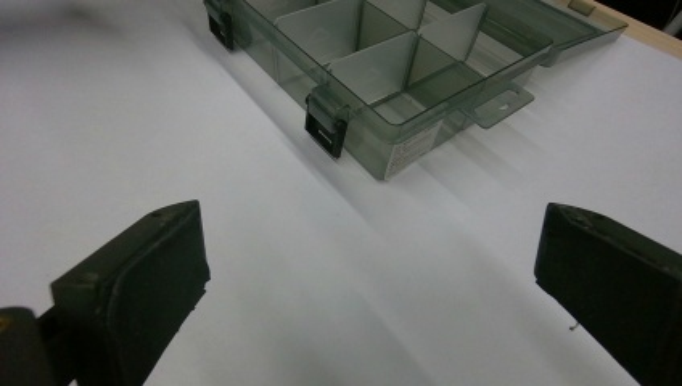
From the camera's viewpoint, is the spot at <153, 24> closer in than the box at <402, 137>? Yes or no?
no
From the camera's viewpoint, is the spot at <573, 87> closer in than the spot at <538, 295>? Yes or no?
no
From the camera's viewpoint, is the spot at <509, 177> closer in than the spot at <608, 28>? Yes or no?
yes
